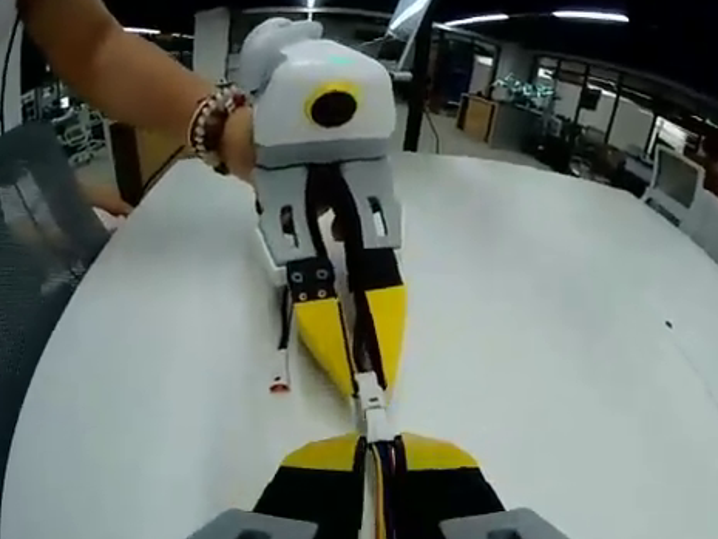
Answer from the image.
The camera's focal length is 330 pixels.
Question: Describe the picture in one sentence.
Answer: A person's arm reaches to a white and grey gripper whose yellow-tipped jaws meet a white connector, with a second gripper holding its wires in the foreground over a white table.

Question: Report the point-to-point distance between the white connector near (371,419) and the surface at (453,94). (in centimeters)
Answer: About 623.6cm

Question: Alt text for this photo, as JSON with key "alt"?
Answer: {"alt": "Two yellow-and-black grippers meet at a white connector on wires above a white table."}

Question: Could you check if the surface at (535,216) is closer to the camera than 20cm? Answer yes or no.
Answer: No

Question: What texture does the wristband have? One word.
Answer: Beaded

